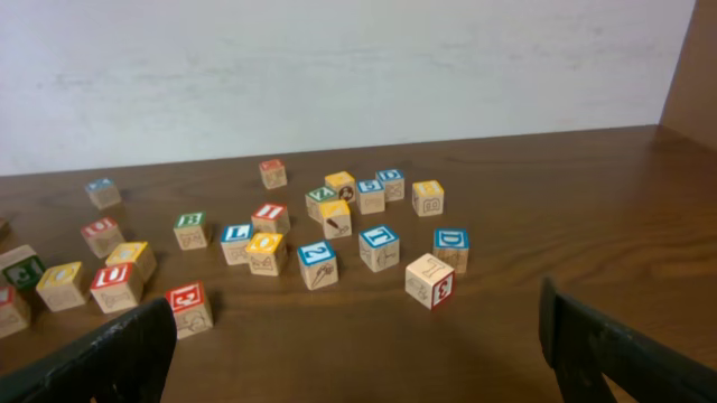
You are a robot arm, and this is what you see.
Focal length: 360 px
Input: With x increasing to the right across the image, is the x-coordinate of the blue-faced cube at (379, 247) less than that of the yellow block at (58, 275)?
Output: no
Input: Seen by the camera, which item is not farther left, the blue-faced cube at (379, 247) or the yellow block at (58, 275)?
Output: the blue-faced cube
